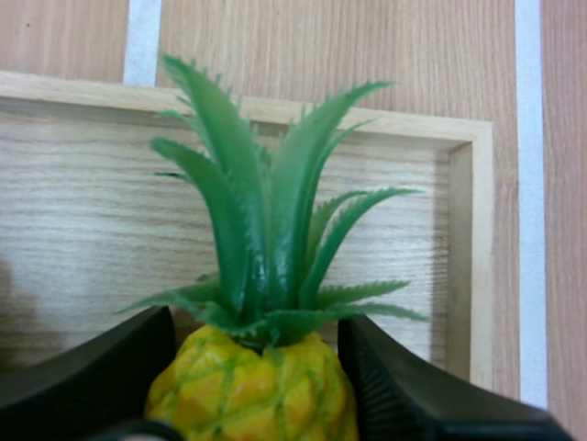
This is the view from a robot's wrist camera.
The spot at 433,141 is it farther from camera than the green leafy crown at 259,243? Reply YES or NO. YES.
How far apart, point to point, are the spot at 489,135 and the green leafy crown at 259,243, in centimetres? About 9.3 centimetres.
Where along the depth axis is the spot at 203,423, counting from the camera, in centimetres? About 7.8 centimetres.
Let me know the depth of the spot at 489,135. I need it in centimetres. About 12.5 centimetres.
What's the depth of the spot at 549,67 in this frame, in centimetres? About 15.7 centimetres.
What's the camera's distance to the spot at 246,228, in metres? About 0.090 metres.
